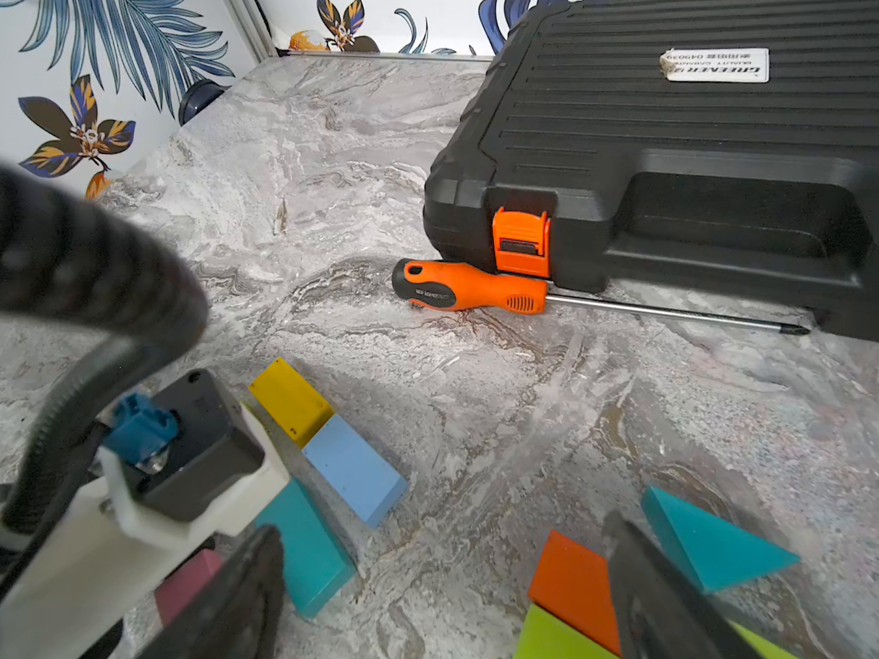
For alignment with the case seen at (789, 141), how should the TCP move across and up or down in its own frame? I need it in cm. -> Right by 18.9 centimeters; up by 5.3 centimeters.
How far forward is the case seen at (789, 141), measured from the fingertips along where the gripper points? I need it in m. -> 0.195 meters.
